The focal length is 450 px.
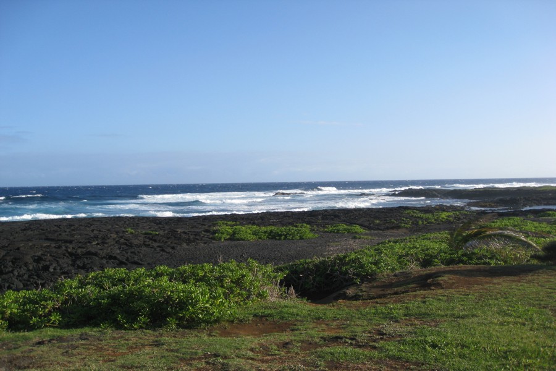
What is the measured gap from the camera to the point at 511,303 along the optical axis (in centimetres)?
643

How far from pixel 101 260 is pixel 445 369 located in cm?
1410

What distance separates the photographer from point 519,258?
10.2 m

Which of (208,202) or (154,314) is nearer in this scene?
(154,314)

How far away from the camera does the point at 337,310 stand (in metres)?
6.96

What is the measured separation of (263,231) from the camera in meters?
22.4

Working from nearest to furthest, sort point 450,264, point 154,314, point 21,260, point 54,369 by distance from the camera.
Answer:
point 54,369, point 154,314, point 450,264, point 21,260

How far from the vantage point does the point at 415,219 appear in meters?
28.1

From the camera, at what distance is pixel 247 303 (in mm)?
7484

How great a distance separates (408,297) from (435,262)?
359 cm

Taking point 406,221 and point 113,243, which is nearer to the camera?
point 113,243

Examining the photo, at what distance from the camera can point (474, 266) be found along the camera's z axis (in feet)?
31.8

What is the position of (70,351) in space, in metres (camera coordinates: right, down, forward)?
(-2.25, 1.79, 4.90)

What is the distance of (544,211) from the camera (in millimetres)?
29234

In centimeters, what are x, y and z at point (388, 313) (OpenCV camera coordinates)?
(159, 182, 649)

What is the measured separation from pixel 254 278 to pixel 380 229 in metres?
17.7

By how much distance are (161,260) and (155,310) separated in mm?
10586

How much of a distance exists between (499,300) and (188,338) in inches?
178

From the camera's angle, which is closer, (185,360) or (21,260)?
(185,360)

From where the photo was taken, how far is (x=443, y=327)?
17.7ft

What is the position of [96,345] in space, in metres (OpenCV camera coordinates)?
(-2.07, 1.83, 5.17)

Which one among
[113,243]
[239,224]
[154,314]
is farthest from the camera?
[239,224]

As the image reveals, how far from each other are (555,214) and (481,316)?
24.9 meters
